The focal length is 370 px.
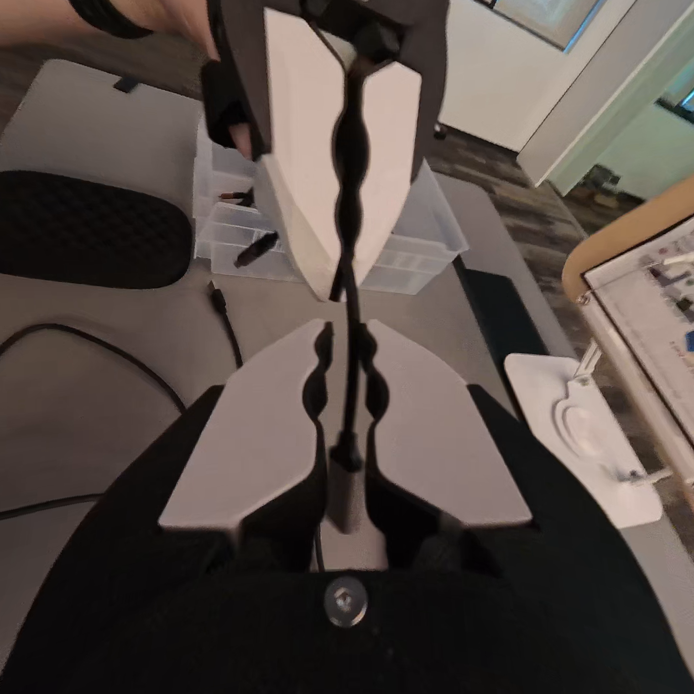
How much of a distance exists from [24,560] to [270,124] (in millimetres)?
290

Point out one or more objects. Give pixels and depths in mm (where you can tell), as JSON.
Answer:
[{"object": "connector", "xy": [345, 494], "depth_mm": 138}, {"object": "clear plastic box", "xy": [410, 238]}]

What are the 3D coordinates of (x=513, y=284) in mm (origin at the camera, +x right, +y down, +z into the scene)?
(282, -106, 617)

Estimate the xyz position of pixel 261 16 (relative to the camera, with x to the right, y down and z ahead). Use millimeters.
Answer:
(-25, -98, 109)

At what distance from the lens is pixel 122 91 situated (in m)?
0.513

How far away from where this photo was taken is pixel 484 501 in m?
0.067

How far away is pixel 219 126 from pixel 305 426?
0.386ft

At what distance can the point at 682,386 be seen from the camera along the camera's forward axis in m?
0.315

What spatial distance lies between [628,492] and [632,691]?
527 mm

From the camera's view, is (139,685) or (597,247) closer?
(139,685)

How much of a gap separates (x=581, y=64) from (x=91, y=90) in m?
3.508

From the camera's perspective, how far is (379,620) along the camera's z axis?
0.048m

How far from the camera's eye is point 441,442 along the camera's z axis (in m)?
0.079

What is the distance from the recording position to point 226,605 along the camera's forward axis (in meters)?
0.050

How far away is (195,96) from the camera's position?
6.214ft

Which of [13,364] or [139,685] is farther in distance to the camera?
[13,364]

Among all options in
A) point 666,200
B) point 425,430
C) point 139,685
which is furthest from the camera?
point 666,200

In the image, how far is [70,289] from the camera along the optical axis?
13.13 inches
